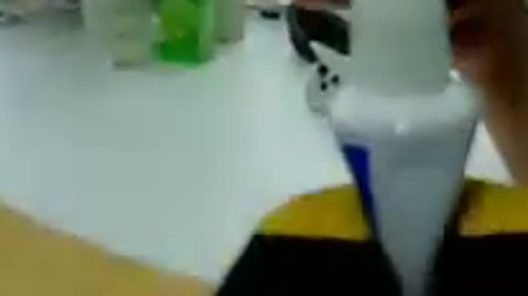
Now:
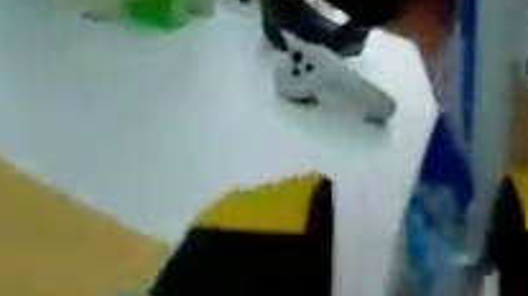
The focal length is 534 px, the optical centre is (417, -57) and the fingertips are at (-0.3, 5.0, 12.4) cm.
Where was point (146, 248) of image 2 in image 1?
[192, 286]
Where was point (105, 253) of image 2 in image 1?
[149, 295]
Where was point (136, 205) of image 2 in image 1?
[180, 246]
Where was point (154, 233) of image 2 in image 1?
[197, 273]
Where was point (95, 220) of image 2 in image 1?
[140, 269]
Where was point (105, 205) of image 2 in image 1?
[148, 252]
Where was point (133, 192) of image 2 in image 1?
[178, 232]
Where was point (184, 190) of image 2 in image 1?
[227, 222]
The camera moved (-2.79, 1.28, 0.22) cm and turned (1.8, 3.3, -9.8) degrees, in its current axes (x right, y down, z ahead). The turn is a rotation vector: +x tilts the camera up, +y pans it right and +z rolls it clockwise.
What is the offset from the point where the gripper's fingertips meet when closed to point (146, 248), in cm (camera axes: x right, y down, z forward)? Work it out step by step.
Match in image 1: (192, 286)
Lens distortion: too large to triangulate
Depth ~ 17.3 cm
Right of the camera ~ -11.2 cm
Down from the camera ~ 12.6 cm
Offset = (right, down, depth) - fingertips = (-11.2, 12.6, 17.3) - (-0.3, 5.0, 12.4) = (-10.9, 7.6, 4.9) cm
Between the fingers? no
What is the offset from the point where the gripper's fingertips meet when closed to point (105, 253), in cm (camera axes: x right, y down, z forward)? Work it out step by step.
Match in image 1: (149, 295)
Lens distortion: too large to triangulate
Depth ~ 15.9 cm
Right of the camera ~ -12.4 cm
Down from the camera ~ 12.3 cm
Offset = (right, down, depth) - fingertips = (-12.4, 12.3, 15.9) - (-0.3, 5.0, 12.4) = (-12.1, 7.3, 3.5) cm
Between the fingers? no
